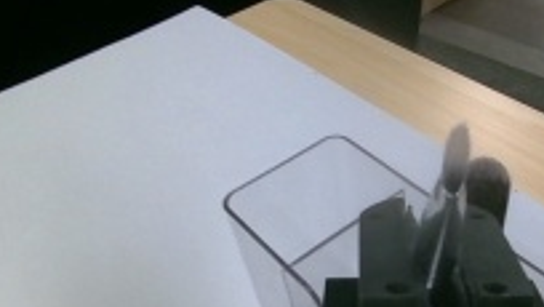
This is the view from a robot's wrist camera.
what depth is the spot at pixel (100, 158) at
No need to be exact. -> Depth: 17 in.
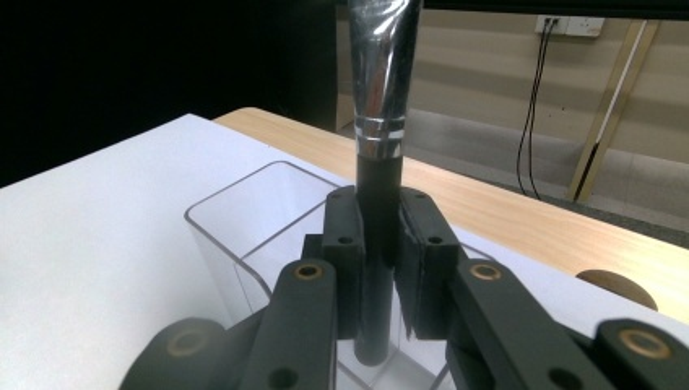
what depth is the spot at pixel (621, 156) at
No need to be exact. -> Depth: 45 in.
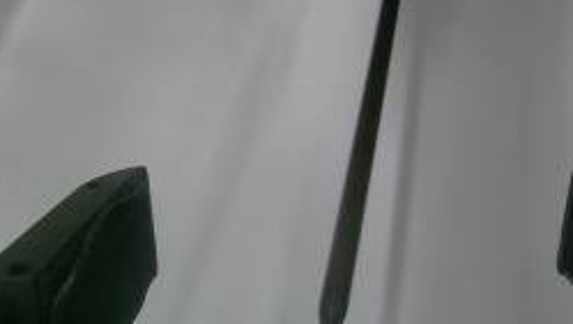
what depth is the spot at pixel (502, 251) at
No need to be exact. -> Depth: 8 in.
